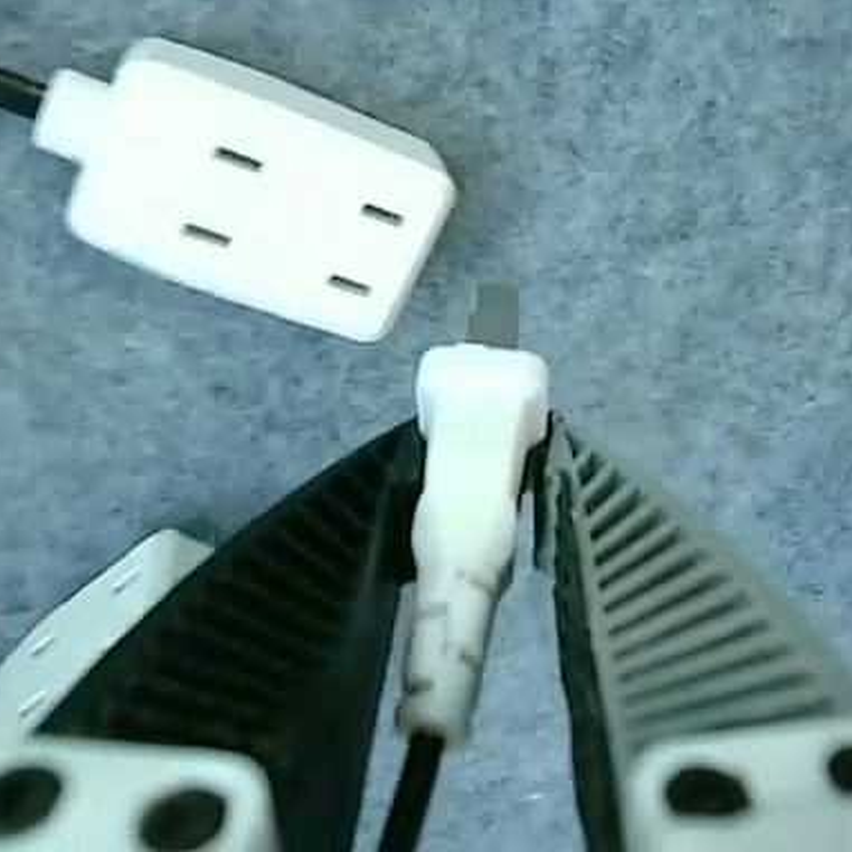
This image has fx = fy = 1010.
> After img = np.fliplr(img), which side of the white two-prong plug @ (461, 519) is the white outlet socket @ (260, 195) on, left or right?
right
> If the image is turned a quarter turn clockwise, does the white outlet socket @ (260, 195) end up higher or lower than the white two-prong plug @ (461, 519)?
higher
